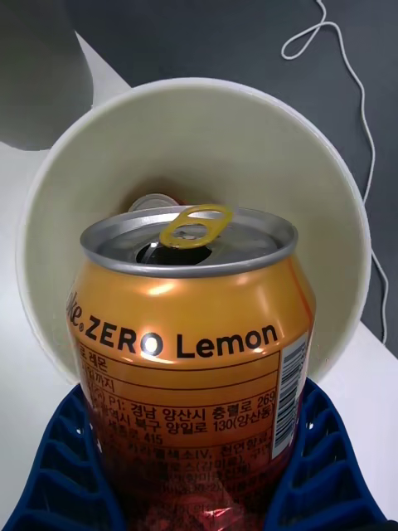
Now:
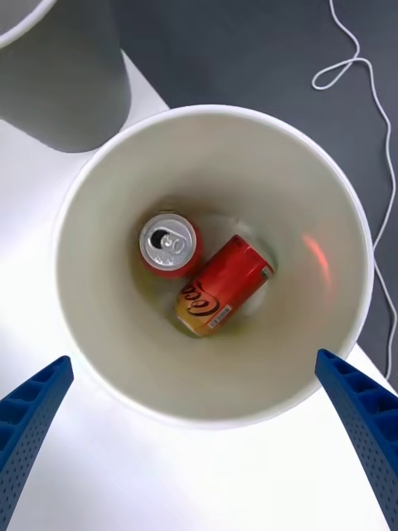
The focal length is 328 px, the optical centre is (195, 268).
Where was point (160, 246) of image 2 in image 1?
moved
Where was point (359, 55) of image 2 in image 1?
[326, 19]
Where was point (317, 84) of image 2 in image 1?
[286, 53]
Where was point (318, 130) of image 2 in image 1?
[292, 101]
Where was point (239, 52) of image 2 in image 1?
[202, 27]
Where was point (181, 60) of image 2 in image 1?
[143, 42]
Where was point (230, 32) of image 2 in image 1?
[191, 7]
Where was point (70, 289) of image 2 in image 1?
[46, 297]
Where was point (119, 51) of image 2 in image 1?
[72, 31]
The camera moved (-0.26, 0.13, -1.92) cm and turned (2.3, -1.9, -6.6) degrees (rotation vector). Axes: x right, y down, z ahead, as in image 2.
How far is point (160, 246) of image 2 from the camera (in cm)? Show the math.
Match in image 1: it moved, so can't triangulate
Depth by eye ≈ 32.4 cm
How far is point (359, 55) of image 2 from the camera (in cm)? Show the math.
Match in image 1: (326, 19)
Lens distortion: too large to triangulate
Depth by eye ≈ 115.6 cm
